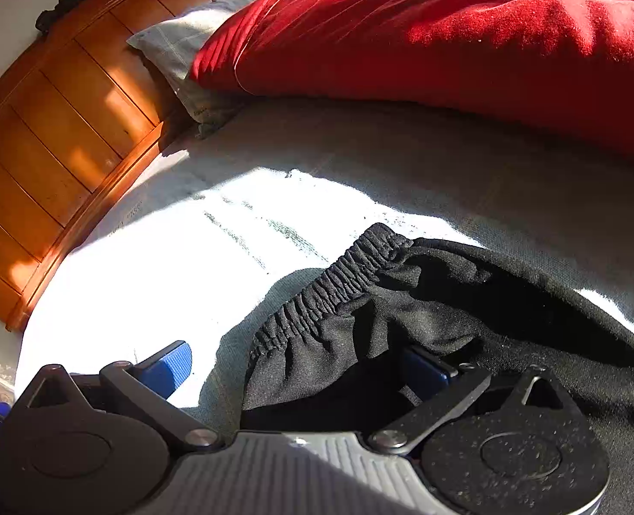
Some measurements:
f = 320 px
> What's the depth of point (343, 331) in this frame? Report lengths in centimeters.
15.7 cm
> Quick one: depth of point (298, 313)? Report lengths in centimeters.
16.8 cm
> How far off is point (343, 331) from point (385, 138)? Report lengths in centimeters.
18.7 cm
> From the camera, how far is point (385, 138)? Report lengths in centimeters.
26.8 cm
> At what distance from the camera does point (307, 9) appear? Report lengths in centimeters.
34.9 cm
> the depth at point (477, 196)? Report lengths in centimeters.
18.3 cm
